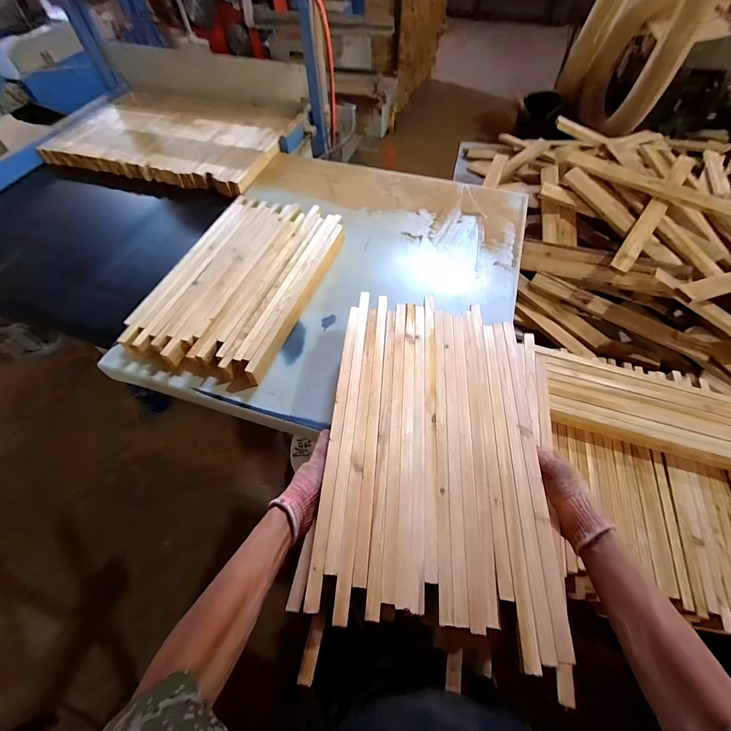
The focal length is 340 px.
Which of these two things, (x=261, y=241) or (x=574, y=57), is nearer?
(x=261, y=241)

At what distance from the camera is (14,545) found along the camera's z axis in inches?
51.22

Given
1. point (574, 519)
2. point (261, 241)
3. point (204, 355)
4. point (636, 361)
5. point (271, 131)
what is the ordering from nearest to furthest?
point (574, 519) < point (204, 355) < point (261, 241) < point (636, 361) < point (271, 131)

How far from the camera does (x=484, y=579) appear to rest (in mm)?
429

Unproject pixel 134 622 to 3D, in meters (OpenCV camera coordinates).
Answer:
(-0.825, 0.917, 1.214)

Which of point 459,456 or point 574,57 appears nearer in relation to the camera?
point 459,456

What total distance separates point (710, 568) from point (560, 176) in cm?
107.7

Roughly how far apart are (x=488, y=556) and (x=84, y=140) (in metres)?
1.758

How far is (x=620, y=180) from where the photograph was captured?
104.6cm

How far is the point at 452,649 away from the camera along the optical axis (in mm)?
435

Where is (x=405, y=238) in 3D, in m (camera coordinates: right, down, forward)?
(0.108, -0.346, 0.930)

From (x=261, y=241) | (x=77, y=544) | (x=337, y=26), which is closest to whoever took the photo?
(x=261, y=241)

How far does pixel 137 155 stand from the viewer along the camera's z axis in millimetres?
1140

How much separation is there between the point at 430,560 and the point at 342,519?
0.412 ft

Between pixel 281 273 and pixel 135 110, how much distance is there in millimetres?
1231

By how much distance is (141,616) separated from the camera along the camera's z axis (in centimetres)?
123.2

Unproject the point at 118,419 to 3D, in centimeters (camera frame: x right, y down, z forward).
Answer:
(-109.4, 24.1, 151.1)

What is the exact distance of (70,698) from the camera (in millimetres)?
1087

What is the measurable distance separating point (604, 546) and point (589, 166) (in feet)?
3.729

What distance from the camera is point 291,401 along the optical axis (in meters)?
0.674

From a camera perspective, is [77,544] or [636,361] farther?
[77,544]

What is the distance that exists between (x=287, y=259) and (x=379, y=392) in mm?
452

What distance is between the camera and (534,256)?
107.9 centimetres
